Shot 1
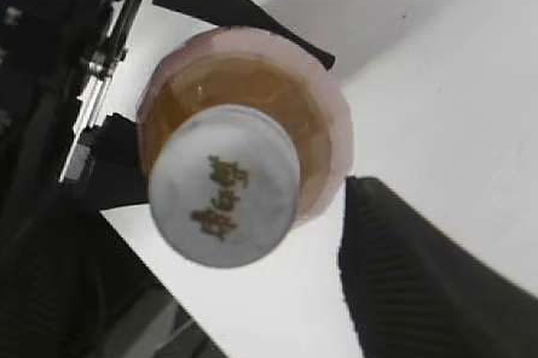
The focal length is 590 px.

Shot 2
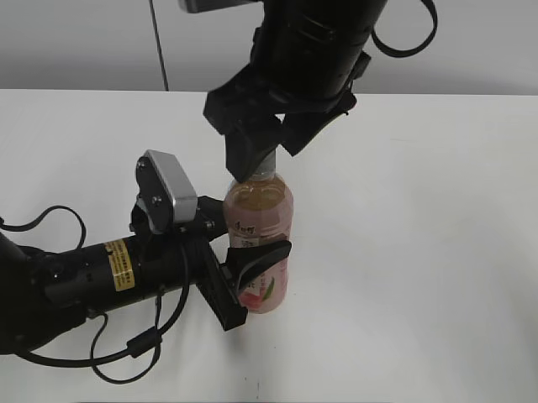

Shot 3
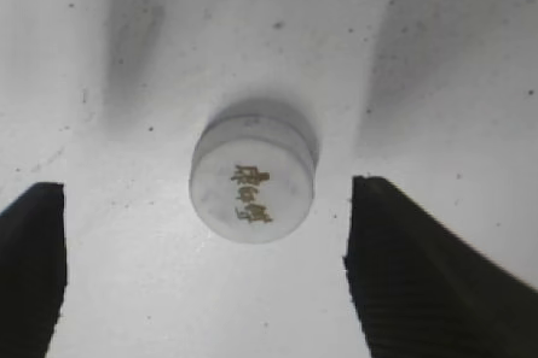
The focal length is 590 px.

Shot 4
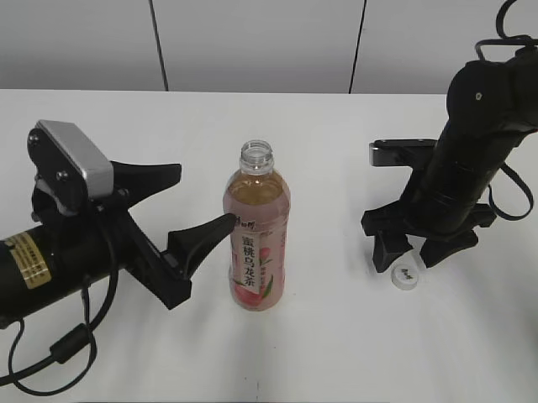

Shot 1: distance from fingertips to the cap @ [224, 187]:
15 millimeters.
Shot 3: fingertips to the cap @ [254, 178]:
18 millimeters.
